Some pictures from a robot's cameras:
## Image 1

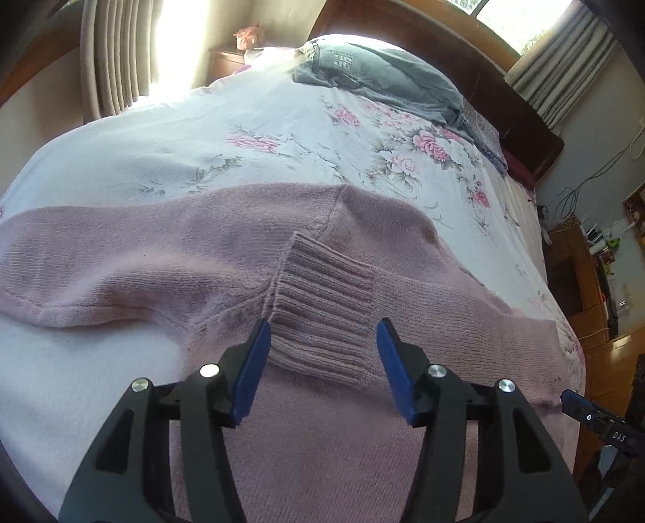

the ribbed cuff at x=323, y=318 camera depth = 6.5 inches.
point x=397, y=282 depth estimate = 7.9 inches.
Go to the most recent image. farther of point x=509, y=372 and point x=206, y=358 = Point x=509, y=372.
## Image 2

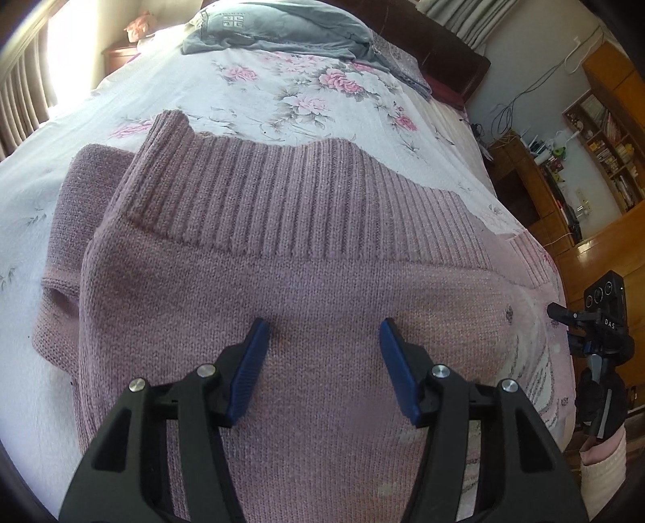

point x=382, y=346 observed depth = 4.4 inches.
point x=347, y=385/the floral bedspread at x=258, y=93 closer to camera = Point x=347, y=385.
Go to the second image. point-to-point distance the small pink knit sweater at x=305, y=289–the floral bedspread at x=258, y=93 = 23.9 inches.
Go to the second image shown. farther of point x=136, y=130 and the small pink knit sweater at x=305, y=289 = Point x=136, y=130.
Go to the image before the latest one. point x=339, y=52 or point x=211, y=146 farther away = Point x=339, y=52.
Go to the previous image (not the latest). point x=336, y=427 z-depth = 5.4 inches.
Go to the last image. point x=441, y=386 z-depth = 2.7 inches.
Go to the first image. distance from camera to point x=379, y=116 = 28.8 inches.
